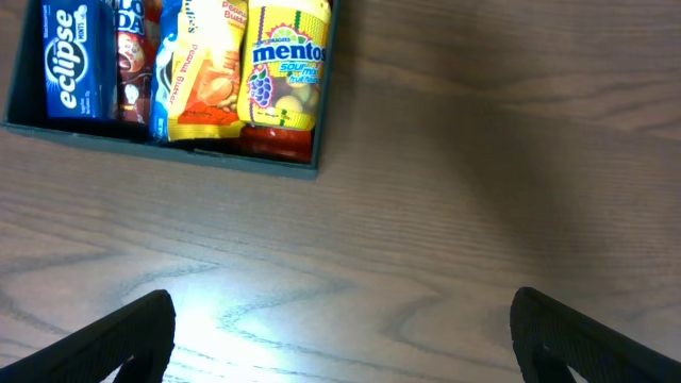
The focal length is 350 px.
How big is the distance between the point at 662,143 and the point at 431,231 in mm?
247

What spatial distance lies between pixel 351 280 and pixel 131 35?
252mm

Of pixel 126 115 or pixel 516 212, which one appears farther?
pixel 516 212

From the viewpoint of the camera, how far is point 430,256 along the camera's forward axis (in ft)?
1.007

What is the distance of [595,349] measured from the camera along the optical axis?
6.4 cm

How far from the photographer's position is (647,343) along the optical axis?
1.042ft

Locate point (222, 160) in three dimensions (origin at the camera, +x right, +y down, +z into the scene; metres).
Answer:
(-0.076, -0.020, 0.230)

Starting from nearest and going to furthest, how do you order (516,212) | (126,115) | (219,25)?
(219,25)
(126,115)
(516,212)

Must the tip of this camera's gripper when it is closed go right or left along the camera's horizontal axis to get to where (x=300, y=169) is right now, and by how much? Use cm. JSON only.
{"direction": "left", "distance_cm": 2.4}

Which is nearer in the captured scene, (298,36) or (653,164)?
(298,36)

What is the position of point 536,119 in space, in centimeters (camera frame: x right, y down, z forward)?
(18.8, -6.6, 32.4)

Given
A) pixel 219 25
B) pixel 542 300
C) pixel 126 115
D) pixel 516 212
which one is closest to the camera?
pixel 542 300

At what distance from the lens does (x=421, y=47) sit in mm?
319

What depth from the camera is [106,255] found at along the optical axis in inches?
11.22

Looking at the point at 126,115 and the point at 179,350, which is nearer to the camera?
the point at 126,115

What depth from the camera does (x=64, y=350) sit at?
0.065 meters

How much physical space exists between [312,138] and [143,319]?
21.5cm

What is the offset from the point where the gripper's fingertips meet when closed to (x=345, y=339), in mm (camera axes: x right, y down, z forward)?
(7, 94, 202)

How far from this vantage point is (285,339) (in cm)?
29.2

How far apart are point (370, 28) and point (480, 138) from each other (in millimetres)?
143

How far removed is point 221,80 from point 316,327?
0.688 ft

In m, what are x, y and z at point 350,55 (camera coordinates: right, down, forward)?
(0.012, -0.122, 0.313)

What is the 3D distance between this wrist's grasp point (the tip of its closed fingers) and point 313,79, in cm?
17.3

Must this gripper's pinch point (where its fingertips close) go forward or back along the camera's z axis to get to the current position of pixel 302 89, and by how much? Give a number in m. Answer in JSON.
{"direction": "forward", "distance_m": 0.130}

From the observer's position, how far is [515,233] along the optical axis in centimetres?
31.5

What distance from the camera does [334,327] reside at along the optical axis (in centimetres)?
29.6

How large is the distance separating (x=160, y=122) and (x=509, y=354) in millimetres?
344
